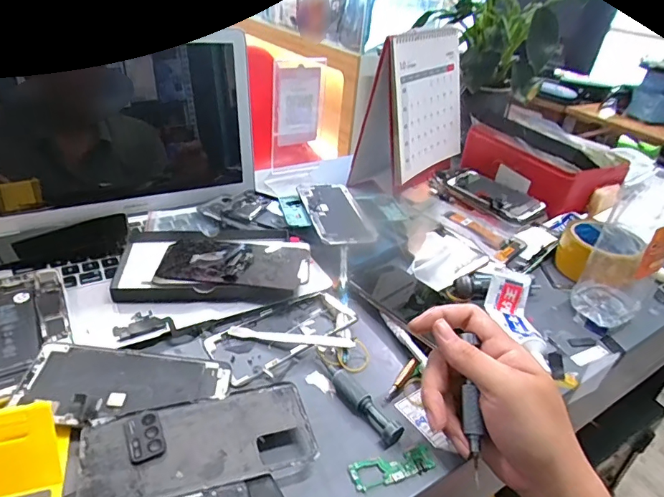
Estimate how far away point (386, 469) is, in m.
0.34
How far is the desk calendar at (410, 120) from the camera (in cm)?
72.9
